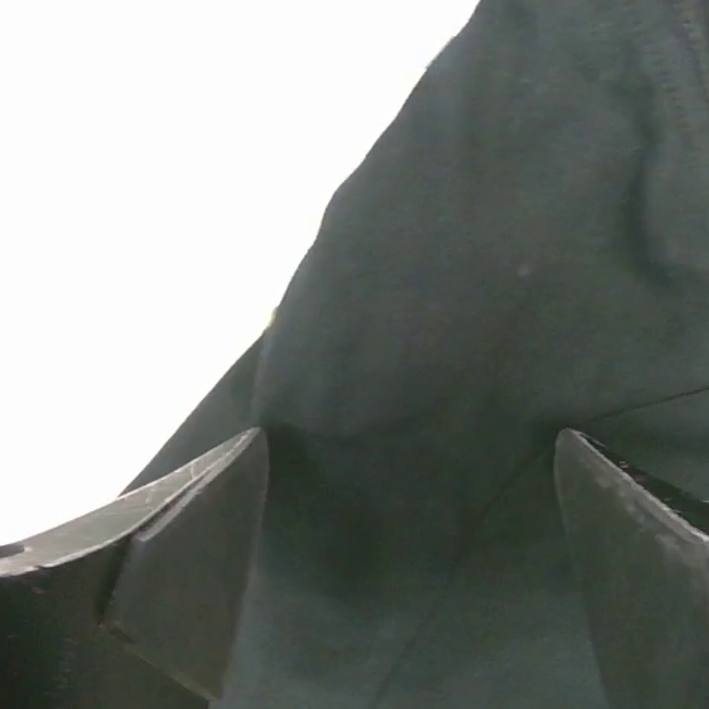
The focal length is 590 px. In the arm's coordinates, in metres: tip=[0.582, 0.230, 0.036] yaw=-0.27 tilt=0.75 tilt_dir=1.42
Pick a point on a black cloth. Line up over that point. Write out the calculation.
Black cloth: pixel (538, 263)
Spot straight below the gripper: (412, 435)
Gap right in the image ≈ 0.031 m
Gap up in the image ≈ 0.044 m
Image right, in the arm's axes = (cos(yaw), sin(yaw)) = (cos(-0.27), sin(-0.27)) = (0.964, -0.267)
Image up, in the arm's axes = (-sin(yaw), cos(yaw)) = (0.267, 0.964)
Move = gap right * image right + gap up * image up = 0.031 * (0.964, -0.267) + 0.044 * (0.267, 0.964) = (0.042, 0.034) m
New position = tip + move = (0.582, 0.230) + (0.042, 0.034) = (0.624, 0.264) m
Length of the move = sqrt(0.042^2 + 0.034^2) = 0.054 m
Lined up to begin with (within 0.02 m)? 0.054 >= 0.02, so no
